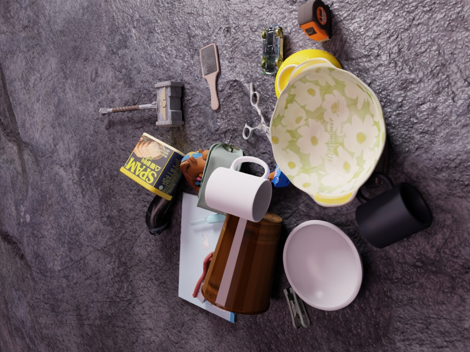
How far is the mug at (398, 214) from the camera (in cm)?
65.4
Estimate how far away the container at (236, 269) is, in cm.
83.3
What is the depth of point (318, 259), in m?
0.732
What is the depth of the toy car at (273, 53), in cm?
80.6
